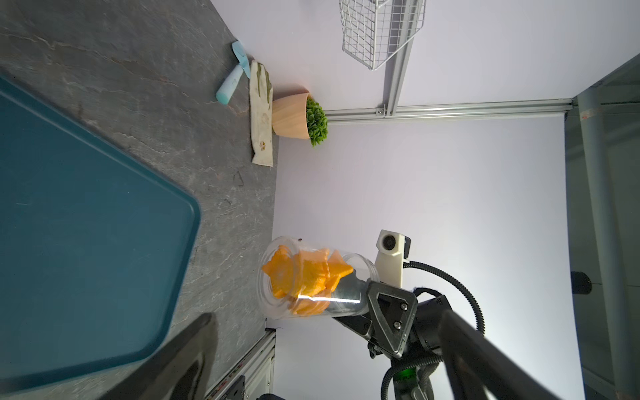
Advance the TCP 27 cm along its approach direction: would it remain short of the blue tray seen at 98,224?
[1] Yes
[2] No
[2] No
Measure the sideways offset of the blue tray seen at 98,224 from the jaws.
[1] right 25 cm
[2] left 25 cm
[2] left 25 cm
